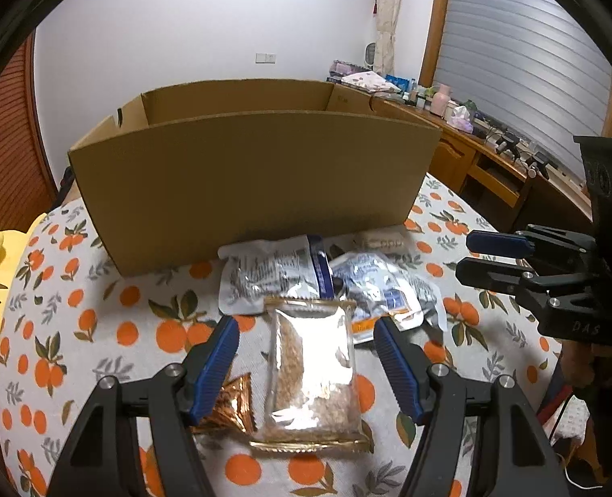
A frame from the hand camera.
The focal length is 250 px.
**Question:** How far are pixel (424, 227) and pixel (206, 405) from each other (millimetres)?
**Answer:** approx 289 millimetres

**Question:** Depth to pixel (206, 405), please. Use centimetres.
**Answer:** Roughly 6.5 centimetres from the viewpoint.

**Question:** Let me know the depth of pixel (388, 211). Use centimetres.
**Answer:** Roughly 24.5 centimetres.

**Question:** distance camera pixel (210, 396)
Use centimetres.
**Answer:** About 7.0 centimetres from the camera.

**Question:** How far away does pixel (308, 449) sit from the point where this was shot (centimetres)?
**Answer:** 9.5 centimetres from the camera.

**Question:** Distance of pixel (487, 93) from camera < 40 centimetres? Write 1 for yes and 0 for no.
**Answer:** 0

